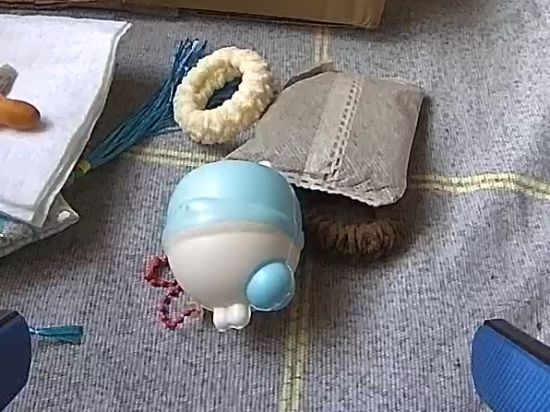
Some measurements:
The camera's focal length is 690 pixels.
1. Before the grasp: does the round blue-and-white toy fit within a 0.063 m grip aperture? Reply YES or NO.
YES
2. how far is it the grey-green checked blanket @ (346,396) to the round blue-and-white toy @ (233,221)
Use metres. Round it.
0.07
